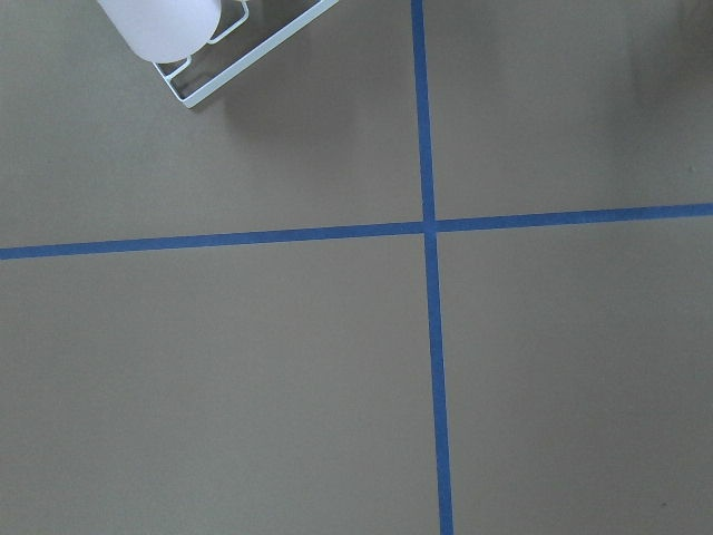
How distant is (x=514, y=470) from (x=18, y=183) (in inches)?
19.00

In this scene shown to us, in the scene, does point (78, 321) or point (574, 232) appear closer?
point (574, 232)

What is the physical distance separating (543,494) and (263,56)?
1.373ft

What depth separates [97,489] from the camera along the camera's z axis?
42.4 cm

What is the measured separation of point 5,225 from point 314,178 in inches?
11.01

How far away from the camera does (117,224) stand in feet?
1.460

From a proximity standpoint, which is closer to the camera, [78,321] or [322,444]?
[322,444]

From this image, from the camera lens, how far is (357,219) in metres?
0.423

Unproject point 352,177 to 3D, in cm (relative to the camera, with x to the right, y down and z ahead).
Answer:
(-0.4, -7.6, 42.7)

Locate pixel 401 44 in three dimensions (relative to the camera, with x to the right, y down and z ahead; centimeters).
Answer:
(3.7, -18.9, 43.3)

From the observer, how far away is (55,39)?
0.469 metres

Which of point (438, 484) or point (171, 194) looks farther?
point (171, 194)

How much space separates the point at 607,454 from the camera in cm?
38.4

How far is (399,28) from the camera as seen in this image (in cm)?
43.5

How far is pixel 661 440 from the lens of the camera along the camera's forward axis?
38.1 centimetres

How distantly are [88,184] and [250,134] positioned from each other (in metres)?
0.149

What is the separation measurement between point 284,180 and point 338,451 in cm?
22.4

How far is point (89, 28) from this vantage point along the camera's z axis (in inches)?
18.38

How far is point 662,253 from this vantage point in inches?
15.51

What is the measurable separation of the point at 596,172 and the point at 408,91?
0.535 feet

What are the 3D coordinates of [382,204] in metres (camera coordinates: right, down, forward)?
(0.021, -0.054, 0.422)
